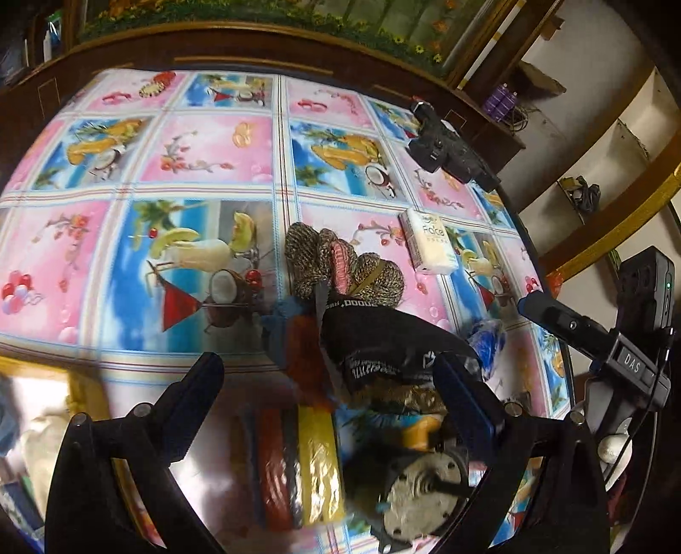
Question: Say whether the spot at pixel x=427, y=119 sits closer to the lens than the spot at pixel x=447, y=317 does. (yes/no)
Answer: no

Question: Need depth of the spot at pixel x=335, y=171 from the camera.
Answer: around 0.258 m

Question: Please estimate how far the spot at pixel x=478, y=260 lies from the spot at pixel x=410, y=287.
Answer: around 0.131 m

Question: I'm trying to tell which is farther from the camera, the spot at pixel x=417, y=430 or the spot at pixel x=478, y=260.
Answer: the spot at pixel x=478, y=260

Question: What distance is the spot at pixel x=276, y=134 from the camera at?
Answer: around 0.257 m

